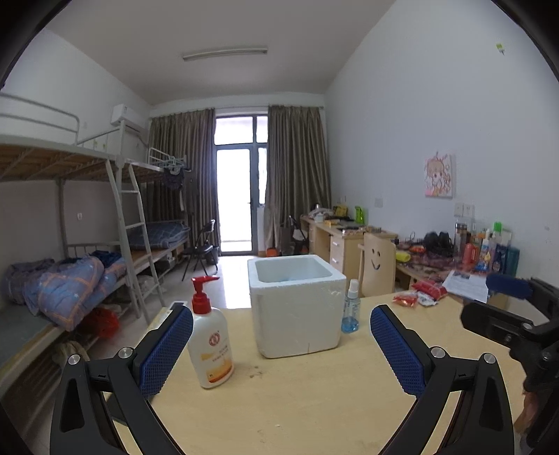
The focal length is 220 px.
the depth at pixel (378, 300)?
[A] 0.29 meters
[B] 0.60 meters
[C] 1.25 meters
[D] 2.60 meters
[B]
Pixel (348, 333) vs pixel (292, 132), which is nearer the lens?
[A] pixel (292, 132)
[B] pixel (348, 333)
[B]
how much further is pixel (221, 144) than pixel (254, 276) from the cam
[A] 5.78 meters
[B] 3.10 meters
[B]
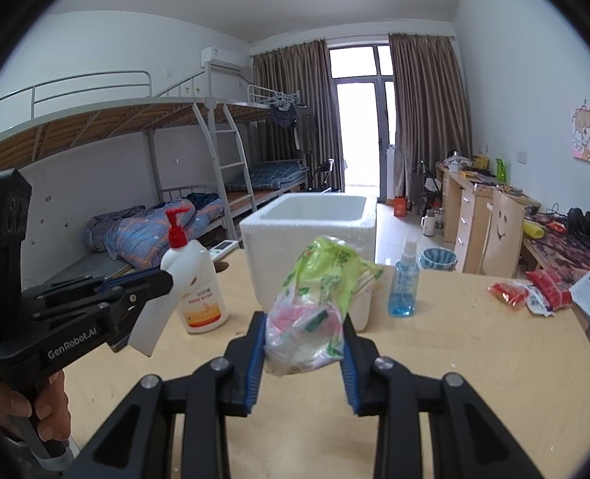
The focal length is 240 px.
the depth at pixel (448, 109)?
[A] 3.77 meters
[B] 2.45 meters
[B]
Pixel (332, 436) vs pixel (306, 98), which is nearer the lens?
[A] pixel (306, 98)
[B] pixel (332, 436)
[B]
how much further is pixel (331, 121) than pixel (421, 198) from the cam
[A] 0.12 meters
[B] 0.48 meters
[C] 0.24 meters
[D] 0.96 meters
[B]
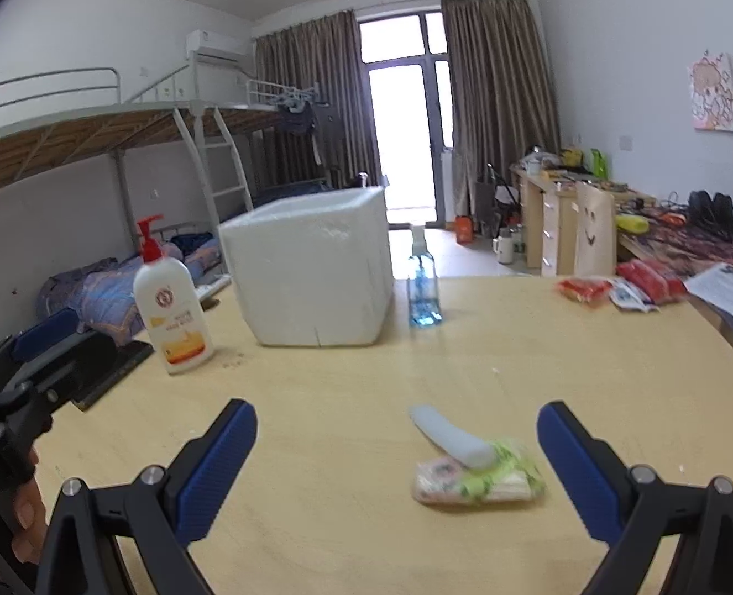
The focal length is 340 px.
the depth at pixel (560, 563)?
[A] 0.13 meters
[B] 0.41 meters
[C] 0.23 meters
[A]
Pixel (357, 530) vs pixel (446, 111), which is nearer the lens?
[A] pixel (357, 530)
[B] pixel (446, 111)
[A]
